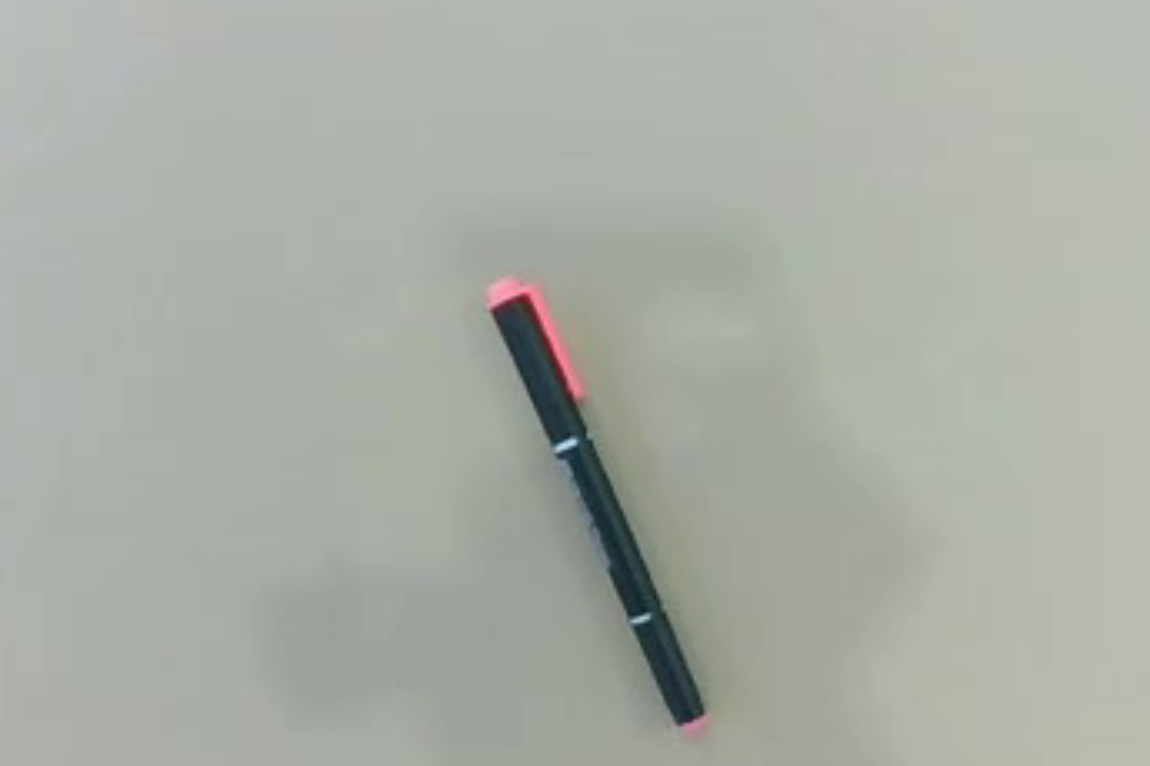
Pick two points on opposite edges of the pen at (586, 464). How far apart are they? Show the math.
Actual size ≈ 13.5 cm
Opposite edges: (506, 281), (700, 723)
Size in pixels = √((700 - 506)² + (723 - 281)²) = 483 px
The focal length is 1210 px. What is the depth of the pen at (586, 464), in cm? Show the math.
Depth = focal length · actual size / size in pixels = 1210 · 13.5 / 483 = 33.8 cm
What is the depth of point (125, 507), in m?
0.38
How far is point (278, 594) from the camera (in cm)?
36.8
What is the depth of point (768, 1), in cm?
30.9
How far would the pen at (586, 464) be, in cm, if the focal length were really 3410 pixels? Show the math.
Depth = focal length · actual size / size in pixels = 3410 · 13.5 / 483 = 95.3 cm
